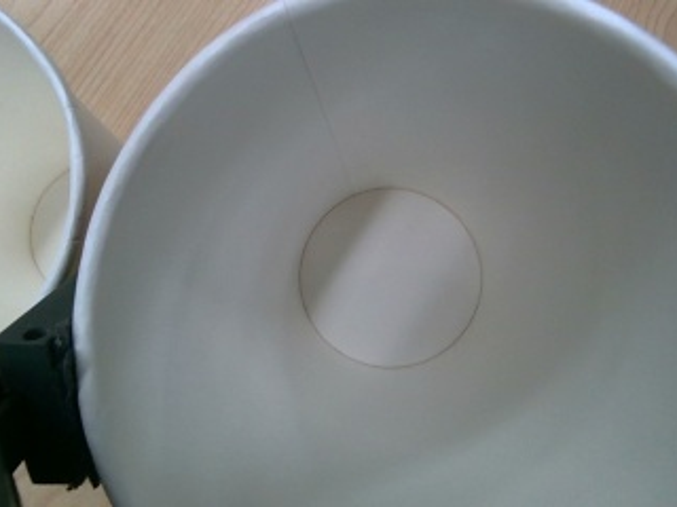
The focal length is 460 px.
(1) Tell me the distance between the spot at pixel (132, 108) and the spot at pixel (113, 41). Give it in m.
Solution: About 0.028 m
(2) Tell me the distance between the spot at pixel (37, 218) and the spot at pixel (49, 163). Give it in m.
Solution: About 0.021 m
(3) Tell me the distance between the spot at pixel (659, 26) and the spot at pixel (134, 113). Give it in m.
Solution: About 0.201 m
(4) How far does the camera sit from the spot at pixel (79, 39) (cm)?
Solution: About 16.9 cm
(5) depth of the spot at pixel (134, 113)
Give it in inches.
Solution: About 6.6 in
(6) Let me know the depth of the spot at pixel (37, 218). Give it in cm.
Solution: About 15.8 cm
